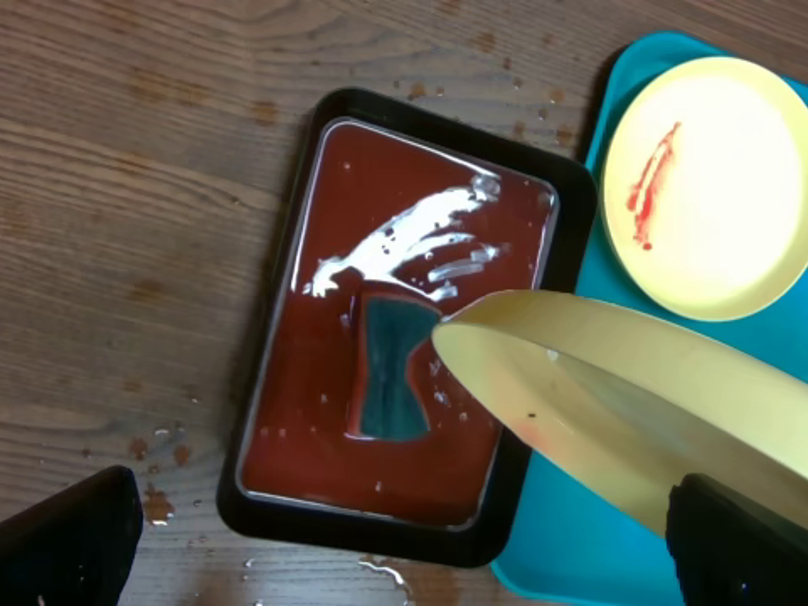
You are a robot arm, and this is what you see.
Input: If you counted objects on each side of the photo's vertical midline, which side's count, right or left, would leave out the black tray at (260, 519)?
Output: right
Input: With the camera held level facing north, which way from centre lies the black tray at (260, 519), west or east?
Output: west
